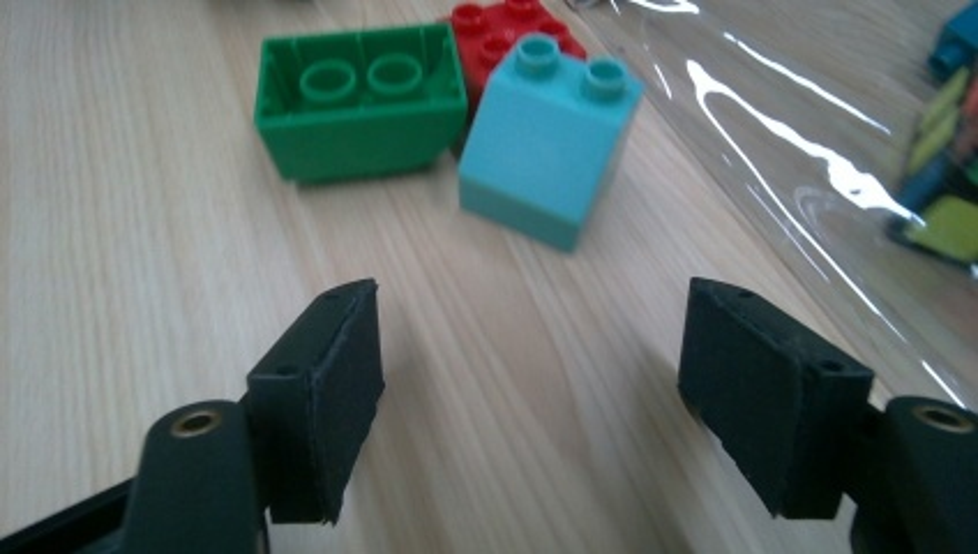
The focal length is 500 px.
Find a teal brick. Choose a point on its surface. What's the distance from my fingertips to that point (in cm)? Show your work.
Where the fingertips would meet: pixel (528, 306), depth ~ 11.2 cm
Teal brick: pixel (559, 105), depth ~ 10.5 cm
Ahead = object depth - fingertip depth = 10.5 - 11.2 = -0.7 cm
Right of the fingertips ~ 0.6 cm
Down from the fingertips ~ -4.3 cm
Total distance = sqrt(ahead**2 + right**2 + down**2) = sqrt((-0.7)**2 + 0.6**2 + (-4.3)**2) = 4.4 cm
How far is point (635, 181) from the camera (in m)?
0.134
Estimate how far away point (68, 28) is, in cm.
16.7
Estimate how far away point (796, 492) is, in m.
0.066
